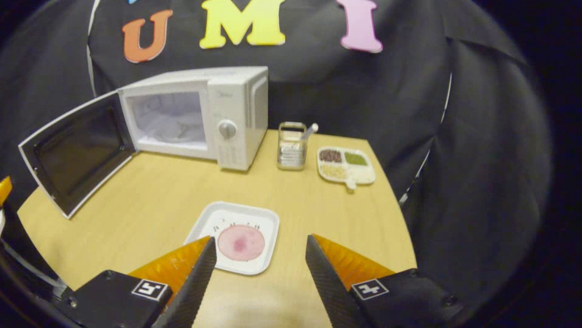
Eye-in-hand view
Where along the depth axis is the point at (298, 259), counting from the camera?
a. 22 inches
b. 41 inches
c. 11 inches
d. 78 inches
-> c
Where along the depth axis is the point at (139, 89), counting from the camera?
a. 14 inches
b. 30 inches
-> a
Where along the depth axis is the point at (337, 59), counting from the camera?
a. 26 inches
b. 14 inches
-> a
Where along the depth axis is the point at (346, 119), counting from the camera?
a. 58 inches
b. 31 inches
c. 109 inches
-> b
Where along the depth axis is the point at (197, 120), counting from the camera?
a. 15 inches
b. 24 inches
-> b
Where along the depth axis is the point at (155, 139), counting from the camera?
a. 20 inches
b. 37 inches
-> a
